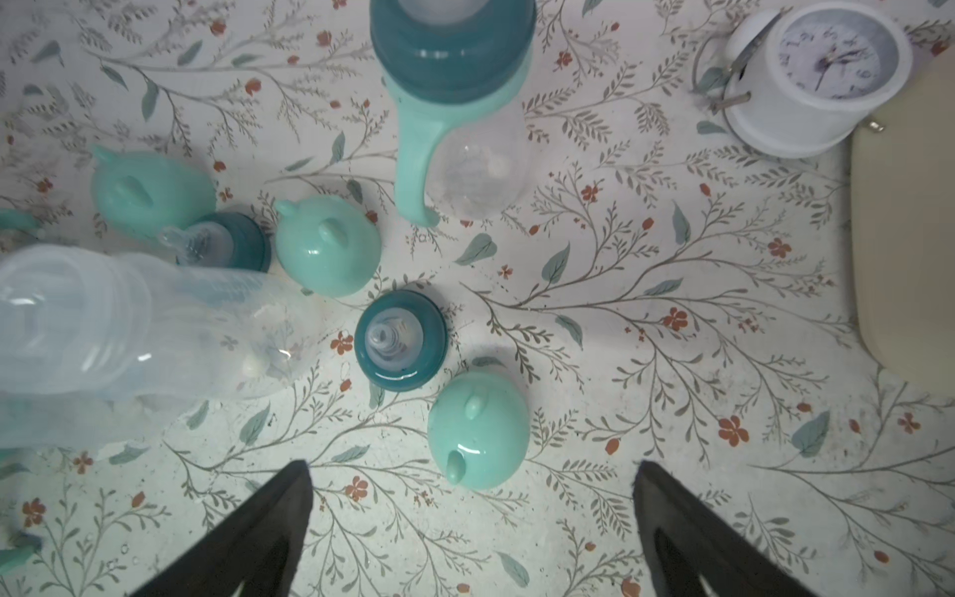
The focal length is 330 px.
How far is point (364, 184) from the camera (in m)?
0.275
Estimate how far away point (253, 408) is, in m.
0.249
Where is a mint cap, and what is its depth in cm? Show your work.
Pixel: (478, 428)
Edge pixels: (427, 428), (530, 428)
Size in pixels = 530 - 427 = 103 px
Real size ≈ 6.2 cm
Distance from the camera = focal length · real size / size in pixels = 330 · 6.2 / 103 = 19.9 cm
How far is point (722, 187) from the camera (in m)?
0.254
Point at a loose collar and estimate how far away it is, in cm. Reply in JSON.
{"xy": [401, 338], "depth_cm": 22.5}
